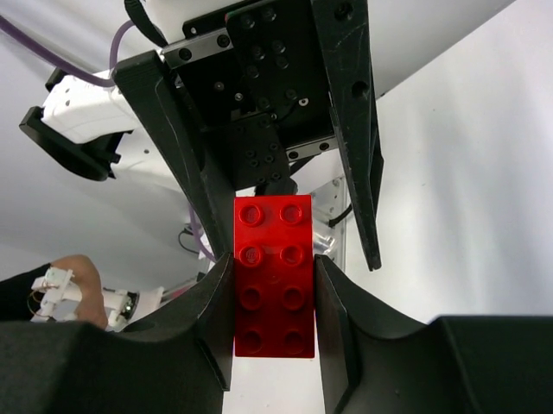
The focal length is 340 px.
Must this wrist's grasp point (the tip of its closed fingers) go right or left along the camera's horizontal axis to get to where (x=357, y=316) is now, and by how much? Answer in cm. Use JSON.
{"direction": "right", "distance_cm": 2.0}

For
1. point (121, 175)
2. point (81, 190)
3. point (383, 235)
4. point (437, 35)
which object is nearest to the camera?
point (121, 175)

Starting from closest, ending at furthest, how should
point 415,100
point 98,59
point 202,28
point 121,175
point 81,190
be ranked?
point 202,28
point 121,175
point 415,100
point 98,59
point 81,190

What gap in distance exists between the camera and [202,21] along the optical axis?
6.17 inches

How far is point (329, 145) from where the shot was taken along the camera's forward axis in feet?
0.684

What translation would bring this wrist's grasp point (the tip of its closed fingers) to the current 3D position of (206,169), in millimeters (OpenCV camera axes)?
(-35, -42, 21)

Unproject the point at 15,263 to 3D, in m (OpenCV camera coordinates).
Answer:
(-1.280, 0.251, 1.612)

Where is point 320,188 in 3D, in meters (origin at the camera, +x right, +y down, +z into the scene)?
(0.071, -0.043, 0.637)

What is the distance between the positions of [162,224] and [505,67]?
53.71 inches

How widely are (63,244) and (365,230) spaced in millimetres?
1840

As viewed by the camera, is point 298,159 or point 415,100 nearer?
point 298,159

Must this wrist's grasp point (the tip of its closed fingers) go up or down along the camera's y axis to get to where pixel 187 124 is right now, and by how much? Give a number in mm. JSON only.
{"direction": "up", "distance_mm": 63}

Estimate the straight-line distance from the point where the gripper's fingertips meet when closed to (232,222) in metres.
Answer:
0.048

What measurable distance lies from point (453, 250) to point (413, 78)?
331mm

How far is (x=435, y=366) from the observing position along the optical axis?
4.1 centimetres

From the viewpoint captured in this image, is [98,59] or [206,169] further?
[98,59]

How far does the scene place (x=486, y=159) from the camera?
16.04 inches

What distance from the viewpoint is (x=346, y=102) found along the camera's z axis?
0.151 metres

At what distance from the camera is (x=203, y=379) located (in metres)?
0.075

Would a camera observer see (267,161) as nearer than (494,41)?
Yes

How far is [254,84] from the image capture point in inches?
6.72

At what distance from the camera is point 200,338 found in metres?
0.071

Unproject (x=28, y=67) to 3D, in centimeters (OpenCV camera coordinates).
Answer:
(-65.2, -36.9, 86.3)

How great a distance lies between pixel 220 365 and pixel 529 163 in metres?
0.404

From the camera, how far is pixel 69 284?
935 millimetres

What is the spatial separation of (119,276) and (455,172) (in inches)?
74.95

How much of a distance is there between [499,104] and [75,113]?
49.6 cm
